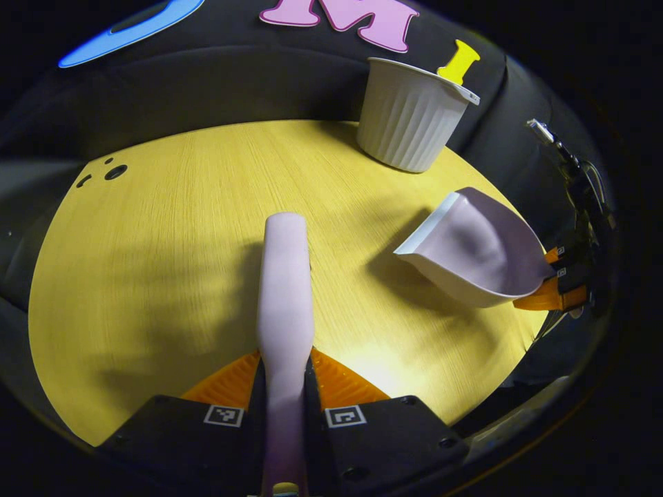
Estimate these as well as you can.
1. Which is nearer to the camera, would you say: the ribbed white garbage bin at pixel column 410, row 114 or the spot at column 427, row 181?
ribbed white garbage bin at pixel column 410, row 114
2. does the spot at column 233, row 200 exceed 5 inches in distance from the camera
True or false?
true
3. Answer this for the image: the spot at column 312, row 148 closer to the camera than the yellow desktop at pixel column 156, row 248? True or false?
false
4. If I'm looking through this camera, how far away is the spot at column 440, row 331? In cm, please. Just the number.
22.1
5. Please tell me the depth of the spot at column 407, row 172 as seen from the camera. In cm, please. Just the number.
40.3
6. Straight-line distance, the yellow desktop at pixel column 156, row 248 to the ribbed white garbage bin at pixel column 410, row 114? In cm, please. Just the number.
42.9
